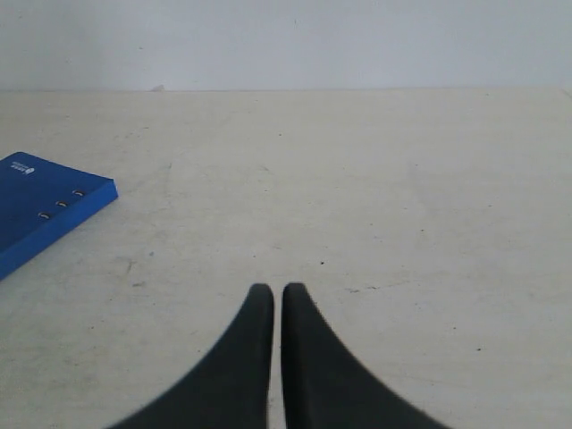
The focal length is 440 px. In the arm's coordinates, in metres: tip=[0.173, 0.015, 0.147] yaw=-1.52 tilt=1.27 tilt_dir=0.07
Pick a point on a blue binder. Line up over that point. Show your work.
Blue binder: pixel (42, 213)
Where the gripper would land: below the picture
Gap right in the picture ≈ -0.216 m
Gap up in the picture ≈ 0.224 m
Picture right, in the arm's axes = (cos(yaw), sin(yaw)) = (cos(-1.52), sin(-1.52)) = (0.051, -0.999)
Picture up, in the arm's axes = (-sin(yaw), cos(yaw)) = (0.999, 0.051)
Move = gap right × picture right + gap up × picture up = -0.216 × (0.051, -0.999) + 0.224 × (0.999, 0.051) = (0.213, 0.227) m
Target = tip + move = (0.173, 0.015) + (0.213, 0.227) = (0.386, 0.242) m
Length of the move = √(0.213² + 0.227²) = 0.311 m
Lined up before moving (within 0.02 m)? 0.311 ≥ 0.02, so no
